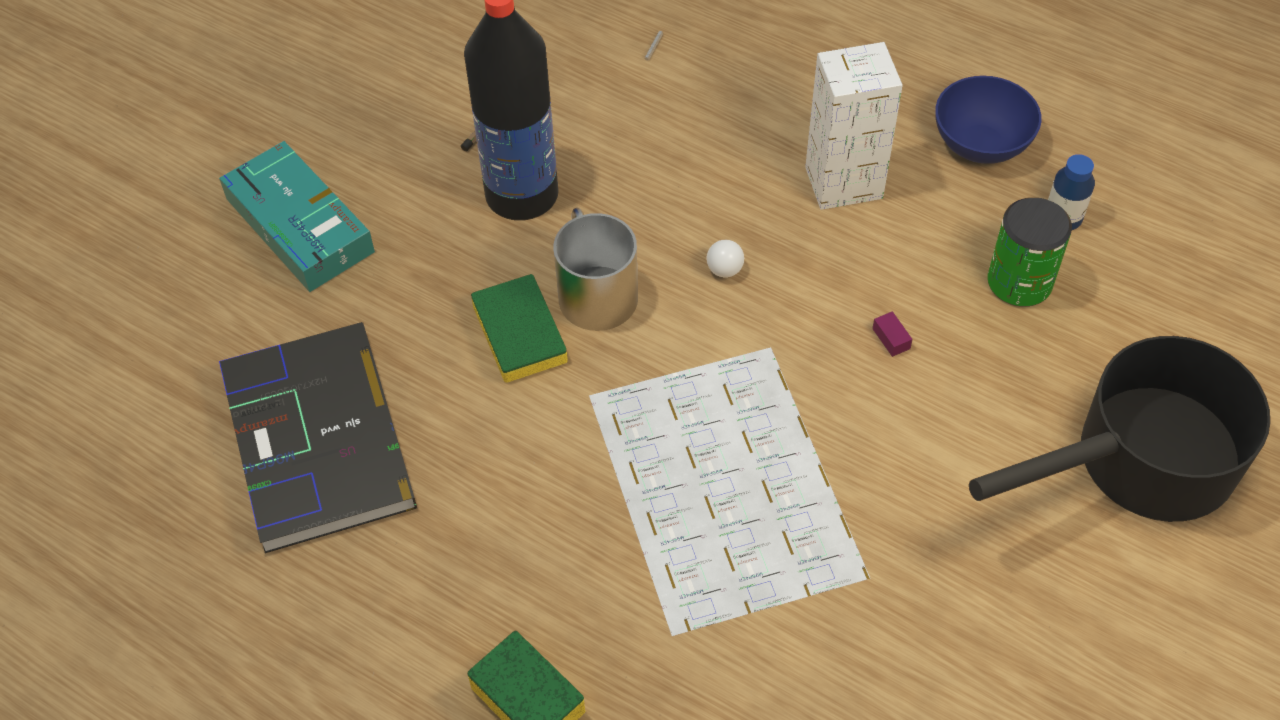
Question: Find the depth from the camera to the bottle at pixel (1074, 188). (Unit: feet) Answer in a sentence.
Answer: It's 5.9 ft away.

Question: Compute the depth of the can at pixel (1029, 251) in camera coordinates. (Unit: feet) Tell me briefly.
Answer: Depth: 5.6 ft.

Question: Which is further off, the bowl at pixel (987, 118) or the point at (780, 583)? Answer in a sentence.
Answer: The bowl at pixel (987, 118) is the farther one.

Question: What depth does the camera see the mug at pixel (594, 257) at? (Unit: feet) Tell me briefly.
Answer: Close to 5.9 ft.

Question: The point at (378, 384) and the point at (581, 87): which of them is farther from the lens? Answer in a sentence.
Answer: The point at (581, 87) lies farther out.

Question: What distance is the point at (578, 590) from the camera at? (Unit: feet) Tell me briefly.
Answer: Looks like 5.2 ft.

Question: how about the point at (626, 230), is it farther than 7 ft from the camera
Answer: no

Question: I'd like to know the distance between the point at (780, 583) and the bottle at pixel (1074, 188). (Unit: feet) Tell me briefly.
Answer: Around 1.9 ft.

